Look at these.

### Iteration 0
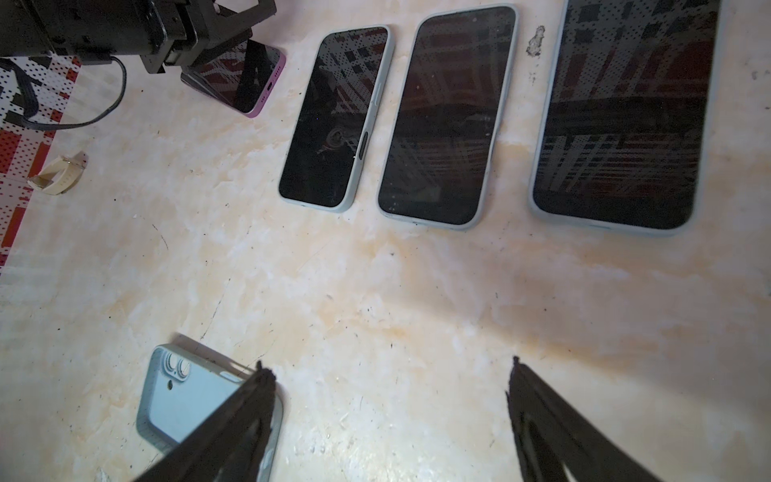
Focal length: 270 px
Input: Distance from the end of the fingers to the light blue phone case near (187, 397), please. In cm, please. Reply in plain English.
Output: Distance from the claw tips to the light blue phone case near (187, 397) is estimated at 24.0 centimeters.

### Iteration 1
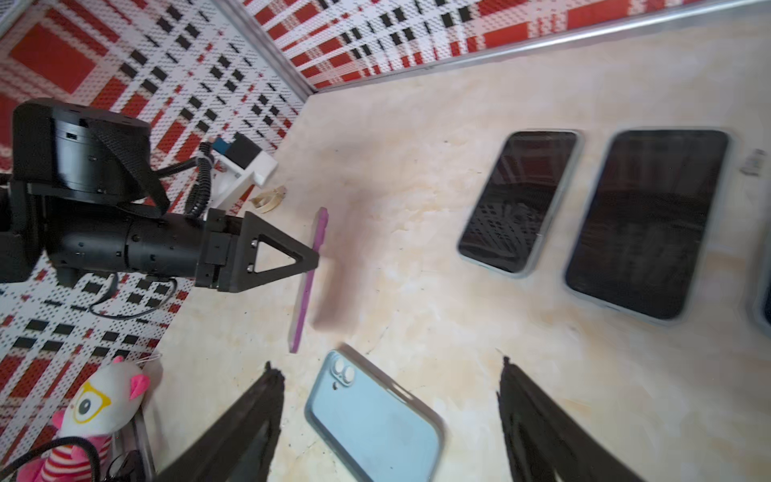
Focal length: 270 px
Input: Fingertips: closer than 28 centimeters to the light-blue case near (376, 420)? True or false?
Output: true

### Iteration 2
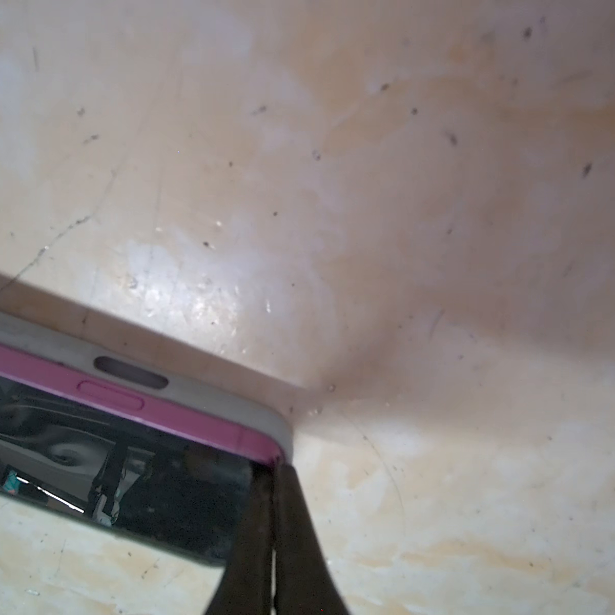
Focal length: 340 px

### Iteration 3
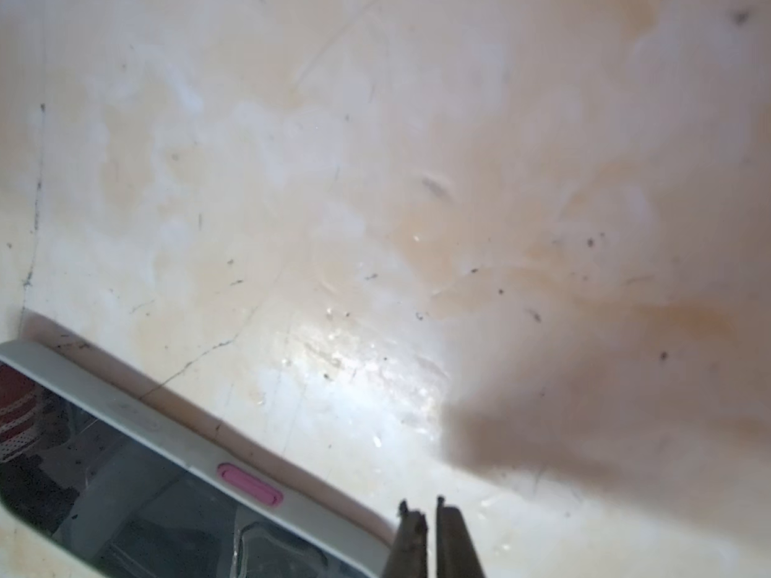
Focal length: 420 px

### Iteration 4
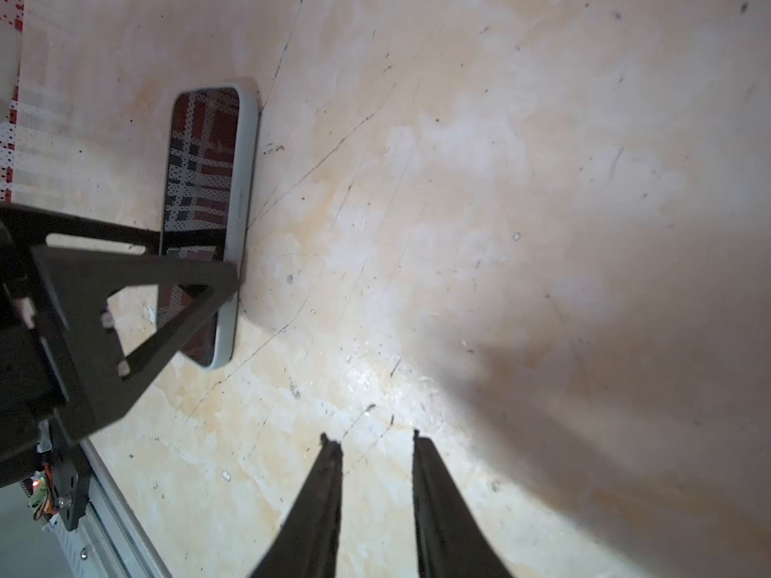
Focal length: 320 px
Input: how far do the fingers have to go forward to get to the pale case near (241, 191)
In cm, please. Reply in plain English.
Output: Along where the gripper points, the separation between its tips and the pale case near (241, 191) is 11.7 centimeters.
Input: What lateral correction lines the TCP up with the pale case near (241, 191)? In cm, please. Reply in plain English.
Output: The TCP must translate sideways to align with the pale case near (241, 191), by 7.1 centimeters to the left.

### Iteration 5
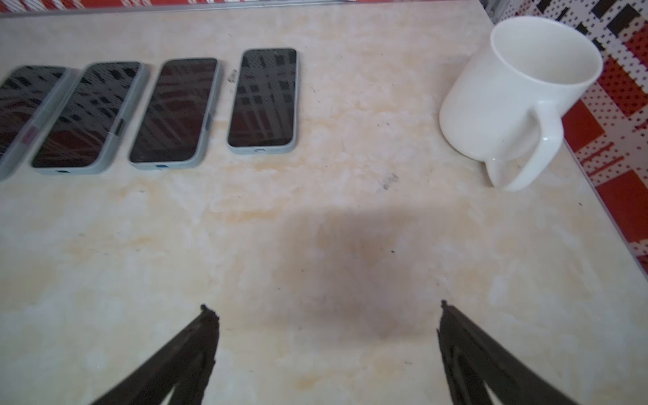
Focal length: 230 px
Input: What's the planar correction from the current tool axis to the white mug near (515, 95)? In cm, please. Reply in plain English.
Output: In its own frame, the gripper should go toward the white mug near (515, 95) by 14.3 centimeters to the right and 7.6 centimeters up.
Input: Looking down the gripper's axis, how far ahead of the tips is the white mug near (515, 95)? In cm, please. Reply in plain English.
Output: Ignoring sideways offset, the white mug near (515, 95) is ahead of the fingertips along the approach axis by 12.1 centimeters.
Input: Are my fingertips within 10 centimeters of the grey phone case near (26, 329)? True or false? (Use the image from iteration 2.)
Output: true
